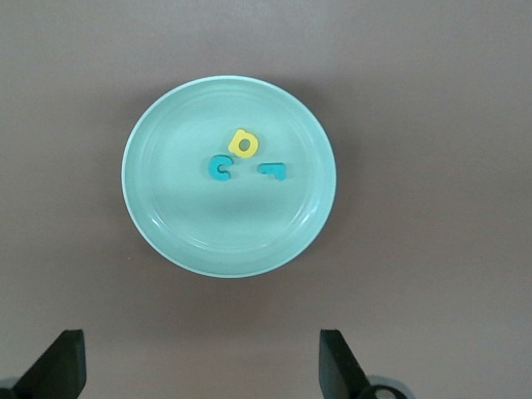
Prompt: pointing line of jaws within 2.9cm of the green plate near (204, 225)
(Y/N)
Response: Y

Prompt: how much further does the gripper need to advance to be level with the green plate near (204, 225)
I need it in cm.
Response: ~23.8cm

